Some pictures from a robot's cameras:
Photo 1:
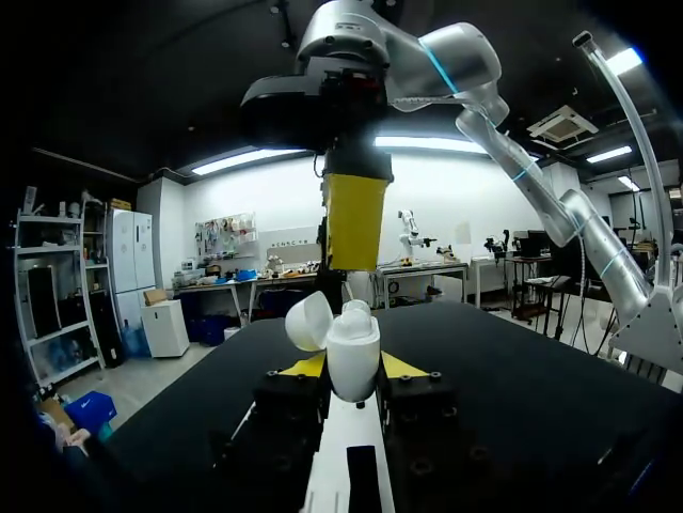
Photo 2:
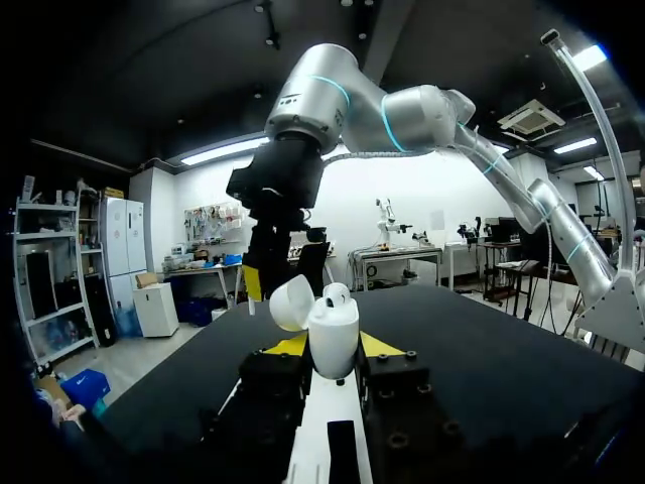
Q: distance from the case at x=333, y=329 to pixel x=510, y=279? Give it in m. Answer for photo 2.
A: 3.56 meters
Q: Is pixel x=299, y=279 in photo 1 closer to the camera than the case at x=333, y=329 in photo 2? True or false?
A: False
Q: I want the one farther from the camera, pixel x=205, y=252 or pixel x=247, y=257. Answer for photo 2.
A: Pixel x=205, y=252
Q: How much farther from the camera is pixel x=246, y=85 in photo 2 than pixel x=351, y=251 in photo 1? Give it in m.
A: 1.96 meters
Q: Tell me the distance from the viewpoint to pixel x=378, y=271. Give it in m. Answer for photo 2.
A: 3.12 meters
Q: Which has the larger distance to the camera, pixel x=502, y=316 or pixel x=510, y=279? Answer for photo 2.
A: Pixel x=510, y=279
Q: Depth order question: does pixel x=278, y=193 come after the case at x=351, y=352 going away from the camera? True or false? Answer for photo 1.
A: True
